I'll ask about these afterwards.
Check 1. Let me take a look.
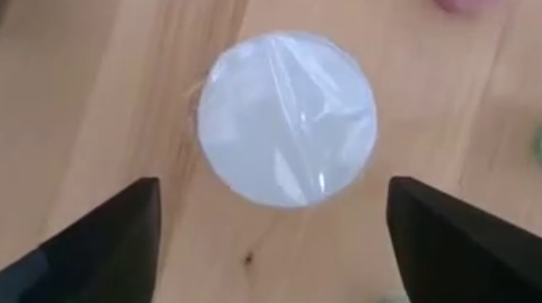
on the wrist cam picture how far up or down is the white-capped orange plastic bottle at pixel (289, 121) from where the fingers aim up 0.8 cm
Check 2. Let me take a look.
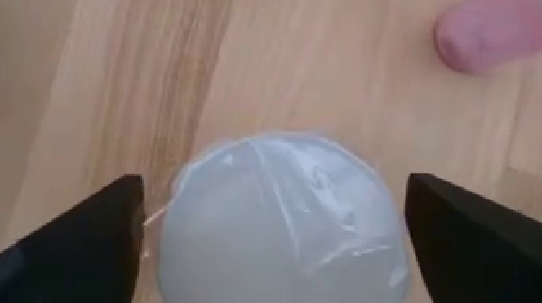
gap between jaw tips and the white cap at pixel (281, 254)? 2.1 cm
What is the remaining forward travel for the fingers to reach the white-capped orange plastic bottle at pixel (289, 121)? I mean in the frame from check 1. 2.7 cm
